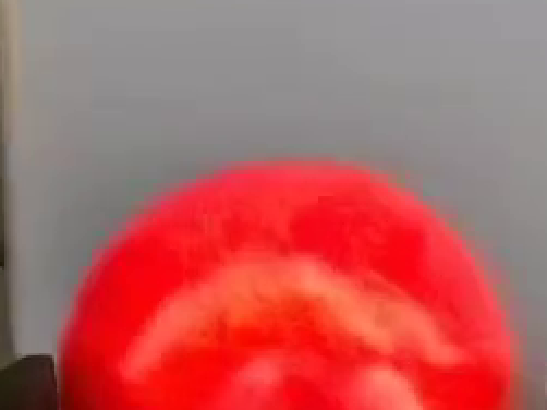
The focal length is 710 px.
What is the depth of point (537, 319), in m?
0.152
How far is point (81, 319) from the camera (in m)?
0.104
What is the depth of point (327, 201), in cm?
10.1
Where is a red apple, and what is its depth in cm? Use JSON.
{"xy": [275, 332], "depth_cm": 9.6}
